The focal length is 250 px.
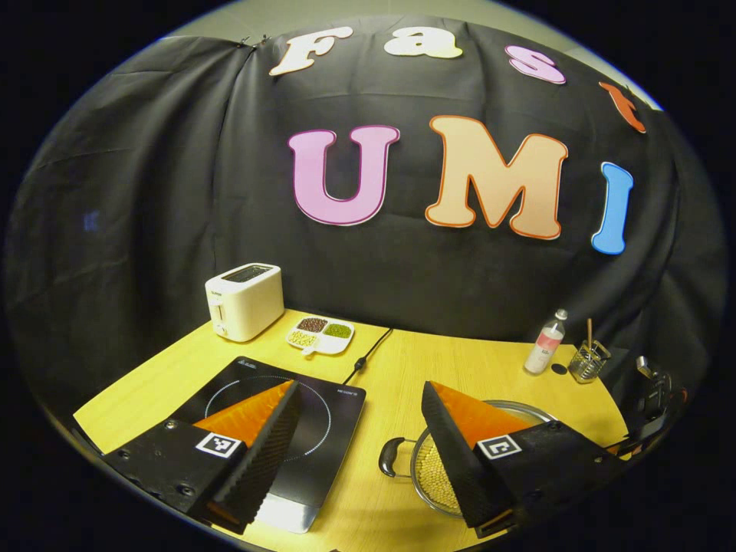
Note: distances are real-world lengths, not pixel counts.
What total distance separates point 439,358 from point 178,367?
0.625 meters

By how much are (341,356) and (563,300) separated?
2.094ft

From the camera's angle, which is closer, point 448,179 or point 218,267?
point 448,179

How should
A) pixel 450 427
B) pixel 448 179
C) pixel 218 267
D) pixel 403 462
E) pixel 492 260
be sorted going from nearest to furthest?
pixel 450 427 → pixel 403 462 → pixel 448 179 → pixel 492 260 → pixel 218 267

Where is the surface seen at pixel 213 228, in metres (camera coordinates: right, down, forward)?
(-0.507, -0.179, 0.678)

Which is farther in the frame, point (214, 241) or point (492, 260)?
point (214, 241)

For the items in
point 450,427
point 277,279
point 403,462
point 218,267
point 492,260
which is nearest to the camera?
point 450,427

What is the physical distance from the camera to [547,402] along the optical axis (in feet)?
1.214

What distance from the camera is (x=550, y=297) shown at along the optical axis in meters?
0.549

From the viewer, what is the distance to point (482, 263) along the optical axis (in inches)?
22.10

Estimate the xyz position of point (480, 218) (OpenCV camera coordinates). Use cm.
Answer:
(26.3, -15.3, 51.8)

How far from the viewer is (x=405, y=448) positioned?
302 mm

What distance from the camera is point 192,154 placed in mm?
540

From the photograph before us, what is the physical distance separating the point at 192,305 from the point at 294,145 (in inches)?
25.91

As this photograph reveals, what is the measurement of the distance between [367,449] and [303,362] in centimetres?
27.0

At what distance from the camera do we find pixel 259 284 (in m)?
0.564

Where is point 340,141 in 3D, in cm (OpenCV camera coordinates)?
(-6.7, -38.5, 52.9)

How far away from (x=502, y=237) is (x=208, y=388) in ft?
2.356

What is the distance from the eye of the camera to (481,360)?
1.804 ft

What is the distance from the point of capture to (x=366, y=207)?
576 millimetres

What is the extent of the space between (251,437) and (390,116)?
65.9 cm

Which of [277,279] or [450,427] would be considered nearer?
[450,427]

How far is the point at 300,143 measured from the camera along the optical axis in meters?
0.554
